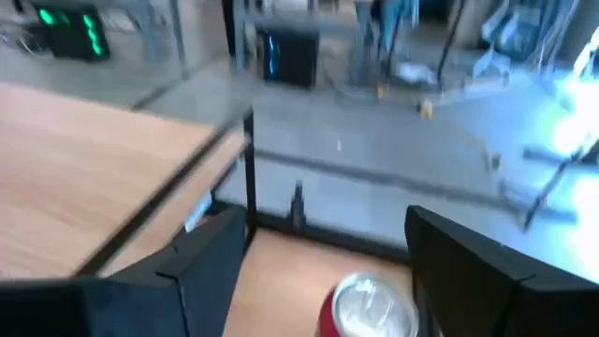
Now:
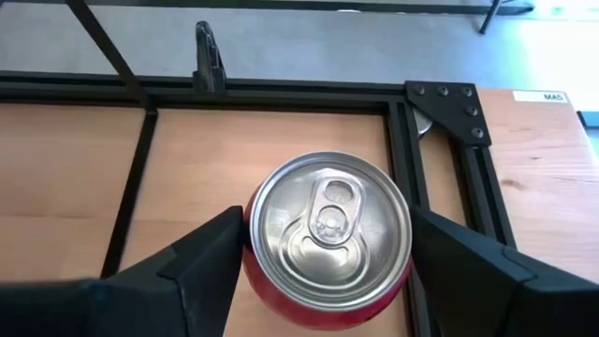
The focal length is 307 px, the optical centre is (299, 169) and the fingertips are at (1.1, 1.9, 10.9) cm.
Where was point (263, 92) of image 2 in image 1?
[329, 234]
